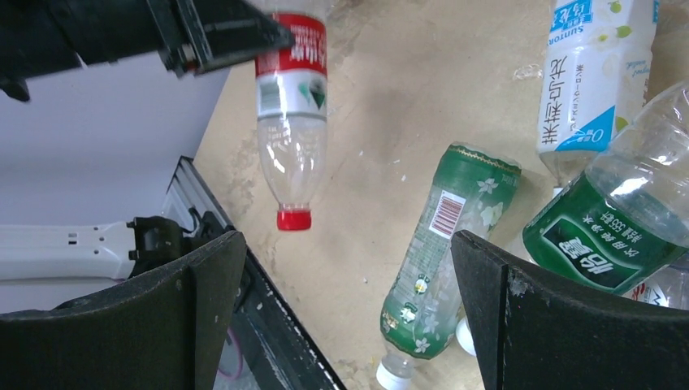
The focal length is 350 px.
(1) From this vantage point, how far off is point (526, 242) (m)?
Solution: Somewhere near 0.222 metres.
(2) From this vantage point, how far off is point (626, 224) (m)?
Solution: Somewhere near 0.176 metres.
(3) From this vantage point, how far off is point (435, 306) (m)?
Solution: Somewhere near 0.277 metres.
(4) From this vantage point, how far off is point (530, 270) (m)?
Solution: Somewhere near 0.098 metres.
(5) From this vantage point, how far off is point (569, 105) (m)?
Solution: Somewhere near 0.229 metres.
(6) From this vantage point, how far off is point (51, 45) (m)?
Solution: Somewhere near 0.228 metres.
